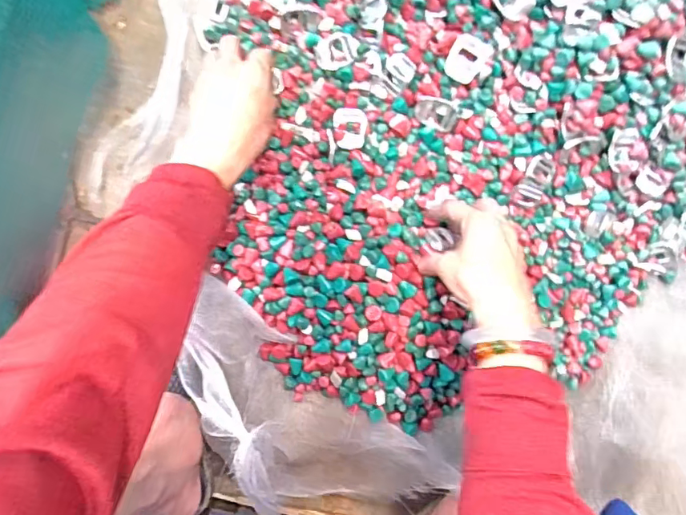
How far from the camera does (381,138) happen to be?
0.50 metres

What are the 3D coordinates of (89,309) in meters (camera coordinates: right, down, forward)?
(-0.130, 0.027, 0.257)

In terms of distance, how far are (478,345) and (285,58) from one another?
1.099ft

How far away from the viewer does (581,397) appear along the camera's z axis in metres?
0.50

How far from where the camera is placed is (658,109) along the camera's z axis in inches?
17.90

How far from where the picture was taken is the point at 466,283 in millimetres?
371

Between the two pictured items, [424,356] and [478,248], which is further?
[424,356]

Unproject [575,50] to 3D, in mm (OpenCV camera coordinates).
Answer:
(202, -180, 434)

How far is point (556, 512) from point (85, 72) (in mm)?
561

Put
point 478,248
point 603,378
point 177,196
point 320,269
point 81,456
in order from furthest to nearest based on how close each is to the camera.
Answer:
1. point 603,378
2. point 320,269
3. point 478,248
4. point 177,196
5. point 81,456

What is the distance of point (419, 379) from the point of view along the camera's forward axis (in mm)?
473

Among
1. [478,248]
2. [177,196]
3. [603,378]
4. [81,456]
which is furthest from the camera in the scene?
[603,378]

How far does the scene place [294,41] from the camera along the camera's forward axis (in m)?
0.49

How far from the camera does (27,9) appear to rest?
1.576ft

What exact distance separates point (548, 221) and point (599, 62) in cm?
15.1

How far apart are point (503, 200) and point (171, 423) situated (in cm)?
36.3

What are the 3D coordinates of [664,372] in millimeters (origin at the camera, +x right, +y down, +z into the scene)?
(335, 120, 520)

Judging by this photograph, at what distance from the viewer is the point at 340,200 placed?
47.8 centimetres

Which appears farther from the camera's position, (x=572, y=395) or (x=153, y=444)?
(x=572, y=395)

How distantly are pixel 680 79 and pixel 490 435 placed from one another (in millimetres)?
367

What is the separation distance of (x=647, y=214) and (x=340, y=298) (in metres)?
0.32

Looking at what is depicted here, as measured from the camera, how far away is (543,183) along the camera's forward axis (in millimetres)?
486
